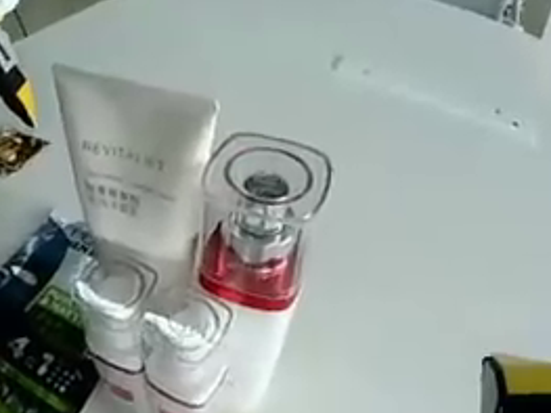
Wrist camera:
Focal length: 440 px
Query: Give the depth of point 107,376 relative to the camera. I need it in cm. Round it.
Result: 18 centimeters.
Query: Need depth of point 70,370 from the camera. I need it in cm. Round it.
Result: 23 centimeters.
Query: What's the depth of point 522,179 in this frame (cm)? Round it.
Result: 44 centimeters.
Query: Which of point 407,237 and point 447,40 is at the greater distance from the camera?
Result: Point 447,40.
